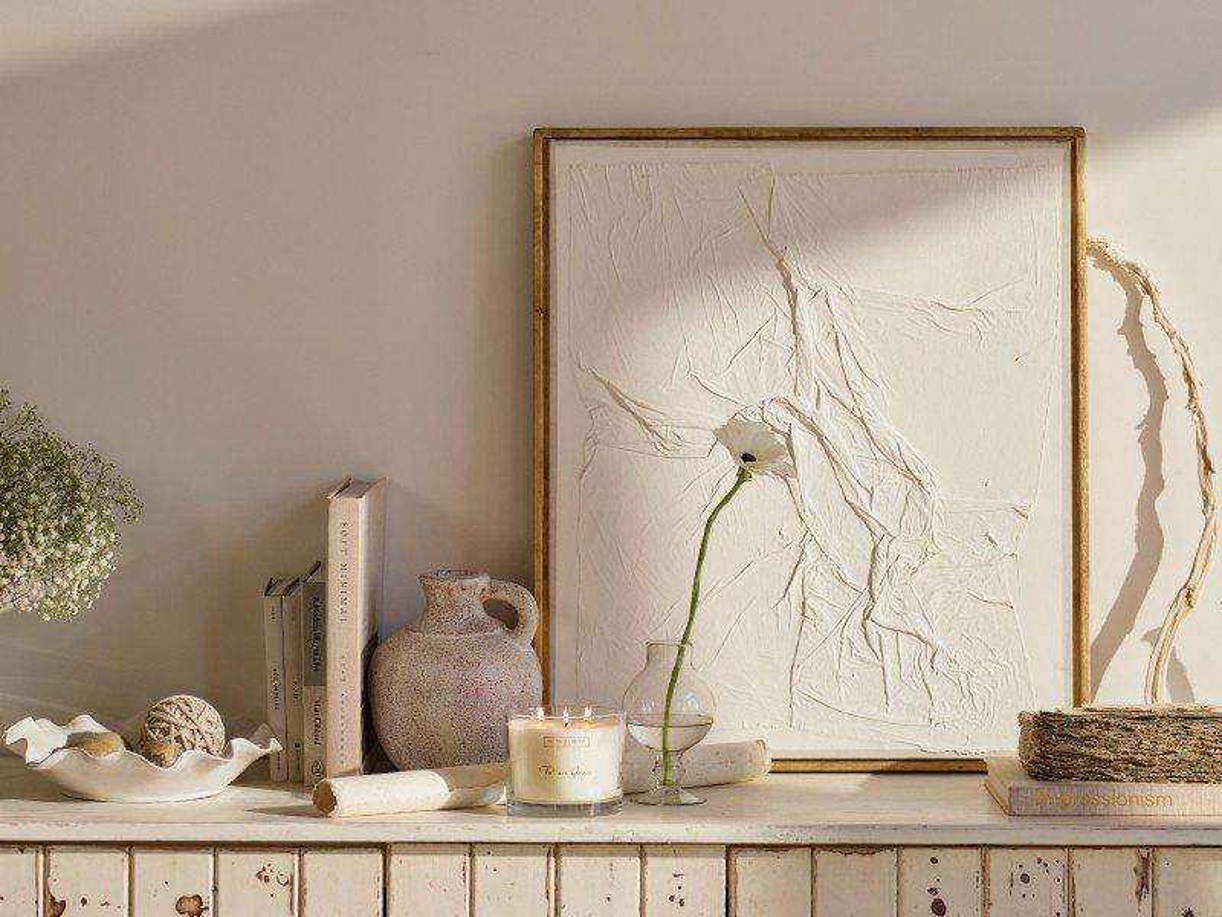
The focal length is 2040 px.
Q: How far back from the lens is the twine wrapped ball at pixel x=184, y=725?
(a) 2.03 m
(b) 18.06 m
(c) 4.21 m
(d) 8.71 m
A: a
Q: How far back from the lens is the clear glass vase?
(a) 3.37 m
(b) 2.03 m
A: b
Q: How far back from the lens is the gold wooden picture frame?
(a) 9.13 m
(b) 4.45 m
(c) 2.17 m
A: c
